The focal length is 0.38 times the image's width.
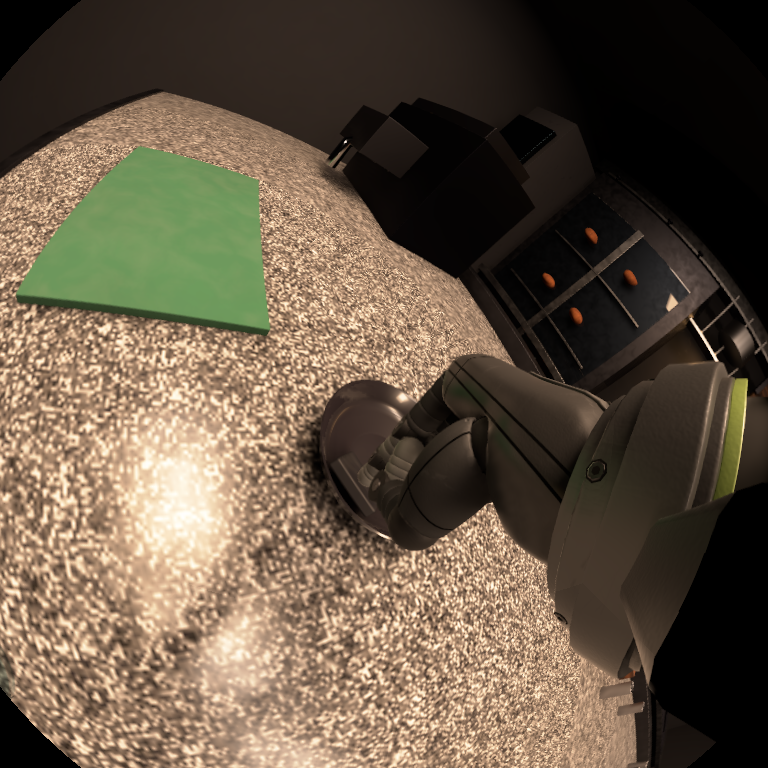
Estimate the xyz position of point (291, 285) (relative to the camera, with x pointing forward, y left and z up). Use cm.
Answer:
(37.3, 12.6, 13.4)

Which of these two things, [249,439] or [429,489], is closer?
[429,489]

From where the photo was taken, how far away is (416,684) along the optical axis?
0.167 meters

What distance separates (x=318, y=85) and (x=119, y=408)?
2172mm

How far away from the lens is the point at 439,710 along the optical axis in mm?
153

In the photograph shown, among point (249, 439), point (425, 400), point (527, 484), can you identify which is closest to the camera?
point (527, 484)

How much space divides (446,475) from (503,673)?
1.263 ft

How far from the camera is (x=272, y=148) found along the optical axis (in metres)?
0.703

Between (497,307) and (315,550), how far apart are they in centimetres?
96.8

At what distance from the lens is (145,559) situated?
0.393 feet

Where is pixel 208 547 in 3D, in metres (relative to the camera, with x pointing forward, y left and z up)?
(0.155, 0.120, -0.111)

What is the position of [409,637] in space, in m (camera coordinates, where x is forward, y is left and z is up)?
(0.198, -0.023, -0.231)

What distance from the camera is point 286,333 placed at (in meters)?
0.319

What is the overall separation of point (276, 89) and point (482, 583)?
236.3 cm

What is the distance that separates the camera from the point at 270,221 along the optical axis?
433 mm

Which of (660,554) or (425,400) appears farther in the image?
(425,400)

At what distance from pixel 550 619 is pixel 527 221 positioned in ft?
8.224

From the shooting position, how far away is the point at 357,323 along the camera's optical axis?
1.395 ft

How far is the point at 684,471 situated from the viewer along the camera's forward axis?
0.069 feet

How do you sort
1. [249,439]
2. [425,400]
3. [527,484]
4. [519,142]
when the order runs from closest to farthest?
[527,484] < [425,400] < [249,439] < [519,142]

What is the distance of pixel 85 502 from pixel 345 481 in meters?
0.193

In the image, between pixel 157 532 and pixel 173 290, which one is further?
pixel 173 290

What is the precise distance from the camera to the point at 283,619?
154 mm
